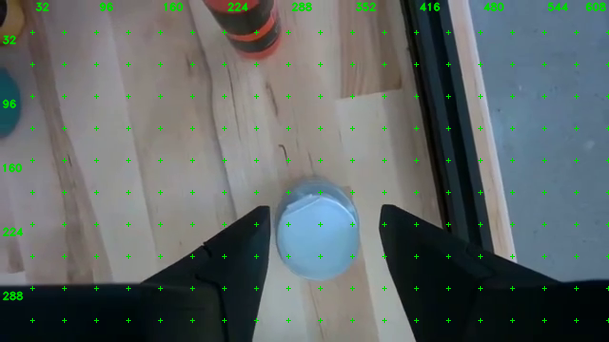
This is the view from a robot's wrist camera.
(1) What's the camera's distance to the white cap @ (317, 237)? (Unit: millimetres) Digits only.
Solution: 98
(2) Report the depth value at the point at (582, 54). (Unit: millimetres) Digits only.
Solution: 1017
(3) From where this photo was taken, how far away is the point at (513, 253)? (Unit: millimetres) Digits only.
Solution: 192
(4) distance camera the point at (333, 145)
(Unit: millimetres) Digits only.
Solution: 196
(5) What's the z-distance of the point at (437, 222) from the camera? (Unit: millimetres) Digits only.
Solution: 195
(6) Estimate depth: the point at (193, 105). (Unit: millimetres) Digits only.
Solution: 198
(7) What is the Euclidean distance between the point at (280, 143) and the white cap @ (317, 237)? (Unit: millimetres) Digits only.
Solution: 107
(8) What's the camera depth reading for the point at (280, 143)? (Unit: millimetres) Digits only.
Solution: 197
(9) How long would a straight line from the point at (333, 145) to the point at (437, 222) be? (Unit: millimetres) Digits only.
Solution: 82
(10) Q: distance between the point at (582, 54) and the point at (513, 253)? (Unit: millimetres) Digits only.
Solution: 1223
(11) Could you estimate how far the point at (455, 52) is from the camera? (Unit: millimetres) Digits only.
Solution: 176
